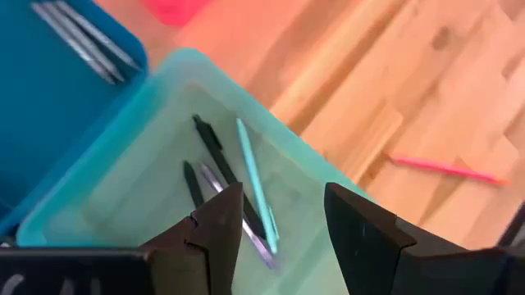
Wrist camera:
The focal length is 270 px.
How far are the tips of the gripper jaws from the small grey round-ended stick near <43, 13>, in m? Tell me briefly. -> Around 0.272 meters, I'd say.
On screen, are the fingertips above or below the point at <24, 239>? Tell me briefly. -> In the photo, the fingertips are above the point at <24, 239>.
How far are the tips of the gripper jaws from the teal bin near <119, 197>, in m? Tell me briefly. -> Around 0.206 meters, I'd say.
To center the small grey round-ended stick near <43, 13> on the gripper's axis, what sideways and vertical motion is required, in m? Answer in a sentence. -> Move the gripper 0.203 meters to the left and 0.089 meters up.
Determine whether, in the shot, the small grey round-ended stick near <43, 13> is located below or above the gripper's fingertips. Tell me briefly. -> In the shot, the small grey round-ended stick near <43, 13> is above the gripper's fingertips.
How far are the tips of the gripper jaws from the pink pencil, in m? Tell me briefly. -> Around 0.289 meters, I'd say.
